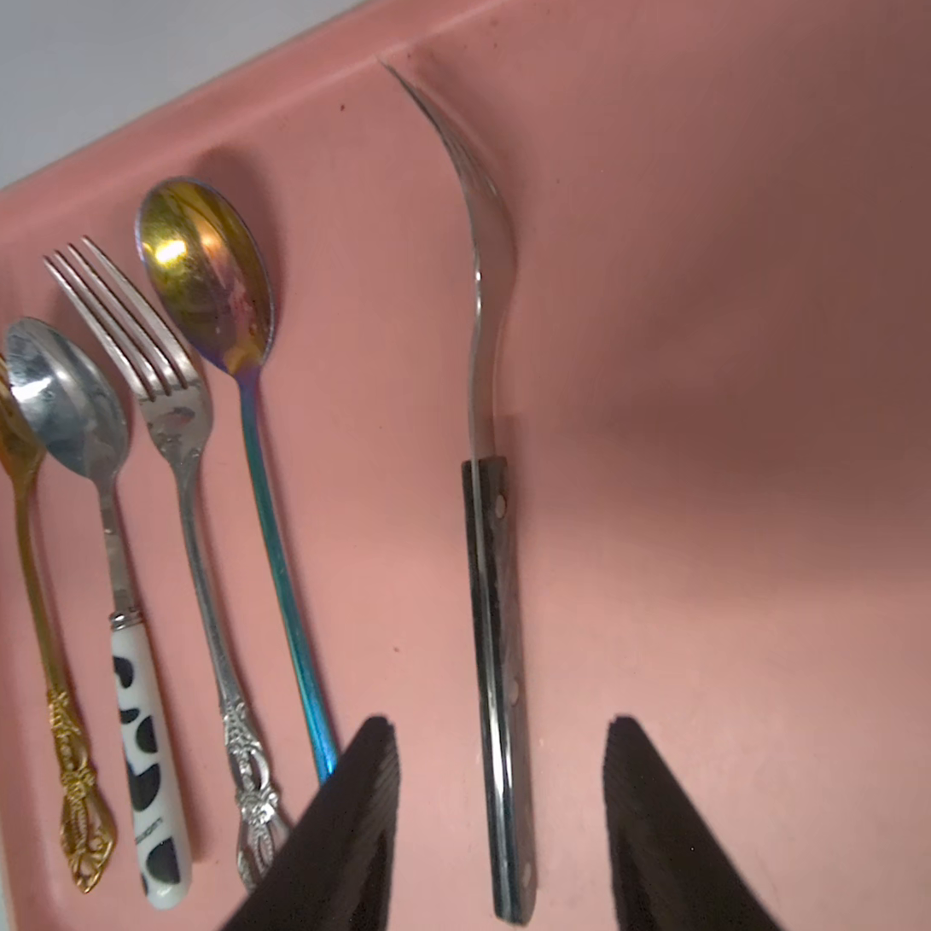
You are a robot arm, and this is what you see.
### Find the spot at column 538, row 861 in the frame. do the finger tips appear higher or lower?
higher

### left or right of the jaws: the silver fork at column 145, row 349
left

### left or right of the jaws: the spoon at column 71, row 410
left

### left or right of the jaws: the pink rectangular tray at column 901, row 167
right

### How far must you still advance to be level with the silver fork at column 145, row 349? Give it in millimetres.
117 millimetres

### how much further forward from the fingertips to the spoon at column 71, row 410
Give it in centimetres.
11.2 centimetres

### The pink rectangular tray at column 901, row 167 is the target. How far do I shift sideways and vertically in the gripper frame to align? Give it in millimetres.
right: 93 millimetres, then up: 77 millimetres

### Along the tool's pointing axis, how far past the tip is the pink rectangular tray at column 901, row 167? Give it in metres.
0.083 metres

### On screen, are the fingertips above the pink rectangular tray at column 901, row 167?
no

